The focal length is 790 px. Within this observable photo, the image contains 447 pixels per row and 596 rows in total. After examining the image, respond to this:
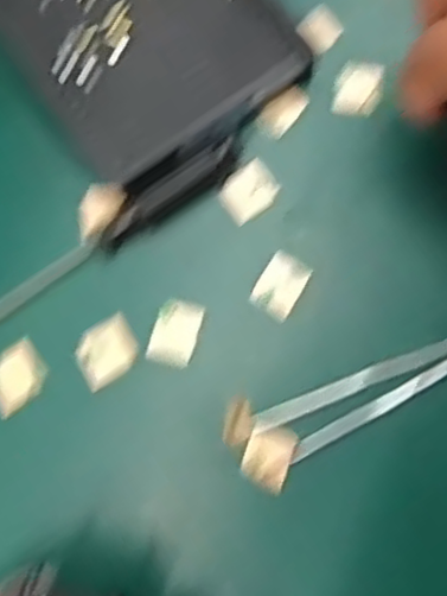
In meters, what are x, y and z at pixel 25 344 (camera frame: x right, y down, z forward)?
(-0.068, 0.015, 0.282)

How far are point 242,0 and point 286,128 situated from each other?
0.168 ft

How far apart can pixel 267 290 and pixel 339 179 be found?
51 mm

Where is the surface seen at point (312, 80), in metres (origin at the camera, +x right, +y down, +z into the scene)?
(0.034, -0.083, 0.293)

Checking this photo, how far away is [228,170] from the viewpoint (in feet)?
0.94

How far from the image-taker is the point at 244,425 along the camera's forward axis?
0.897 feet

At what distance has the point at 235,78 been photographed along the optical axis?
0.29m

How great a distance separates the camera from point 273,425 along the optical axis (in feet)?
0.90

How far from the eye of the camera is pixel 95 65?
285mm

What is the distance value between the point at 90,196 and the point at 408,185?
118 millimetres

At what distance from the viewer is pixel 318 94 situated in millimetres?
293

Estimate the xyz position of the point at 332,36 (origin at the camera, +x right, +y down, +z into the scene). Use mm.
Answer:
(42, -101, 296)

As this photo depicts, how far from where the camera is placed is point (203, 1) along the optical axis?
0.954ft

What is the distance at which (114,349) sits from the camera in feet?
0.92

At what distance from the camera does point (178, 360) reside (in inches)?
11.13

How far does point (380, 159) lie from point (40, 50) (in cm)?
13.2
